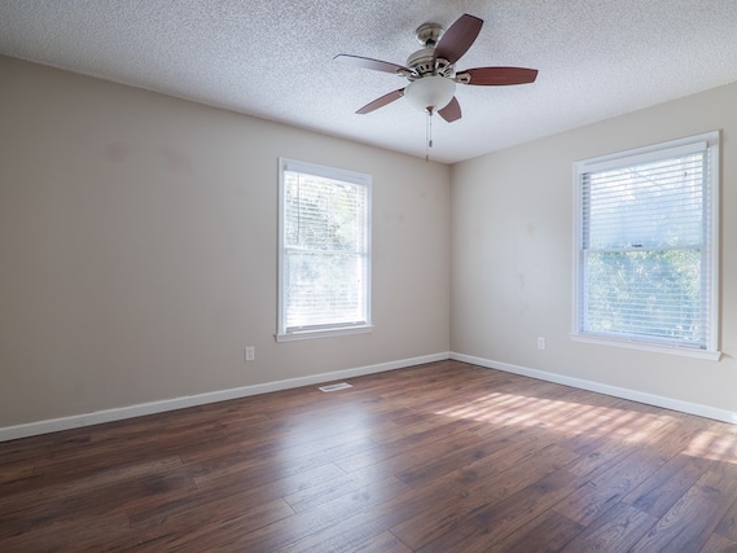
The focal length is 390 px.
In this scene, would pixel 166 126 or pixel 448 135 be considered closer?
pixel 166 126

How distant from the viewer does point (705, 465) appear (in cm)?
229

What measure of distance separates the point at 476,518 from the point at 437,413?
1.36 metres

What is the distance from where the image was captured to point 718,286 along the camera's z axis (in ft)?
9.79

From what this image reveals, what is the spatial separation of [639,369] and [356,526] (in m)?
3.02

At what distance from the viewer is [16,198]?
270cm

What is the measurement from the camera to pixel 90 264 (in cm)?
294

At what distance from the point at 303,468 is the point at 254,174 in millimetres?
2606

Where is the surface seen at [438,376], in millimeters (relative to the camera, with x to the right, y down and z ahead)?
(791, 1123, 4353)

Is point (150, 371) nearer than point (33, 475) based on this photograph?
No

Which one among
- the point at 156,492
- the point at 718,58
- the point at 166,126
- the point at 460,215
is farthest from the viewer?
the point at 460,215

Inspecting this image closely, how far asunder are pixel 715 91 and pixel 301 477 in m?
4.14

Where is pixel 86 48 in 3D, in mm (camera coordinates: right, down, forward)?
(-1853, -1497, 2585)

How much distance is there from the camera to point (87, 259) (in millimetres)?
2927

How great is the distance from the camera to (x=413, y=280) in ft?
16.0

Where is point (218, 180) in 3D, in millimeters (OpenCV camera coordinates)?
(-1338, -855, 3489)

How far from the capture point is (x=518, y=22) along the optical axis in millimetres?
2276

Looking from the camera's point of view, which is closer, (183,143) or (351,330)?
(183,143)

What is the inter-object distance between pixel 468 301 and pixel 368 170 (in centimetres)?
209

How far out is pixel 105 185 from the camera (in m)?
2.99

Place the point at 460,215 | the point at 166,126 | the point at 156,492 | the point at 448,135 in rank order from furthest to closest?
the point at 460,215 > the point at 448,135 > the point at 166,126 > the point at 156,492

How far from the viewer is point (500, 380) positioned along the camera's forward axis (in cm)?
417

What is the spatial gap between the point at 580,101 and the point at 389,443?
126 inches
